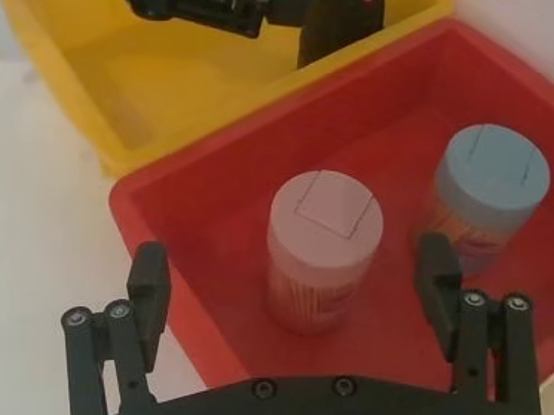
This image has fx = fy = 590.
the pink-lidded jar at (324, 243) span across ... 4.5 cm
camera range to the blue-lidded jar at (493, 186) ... 26.8 cm
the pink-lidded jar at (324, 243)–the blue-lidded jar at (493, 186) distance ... 8.6 cm
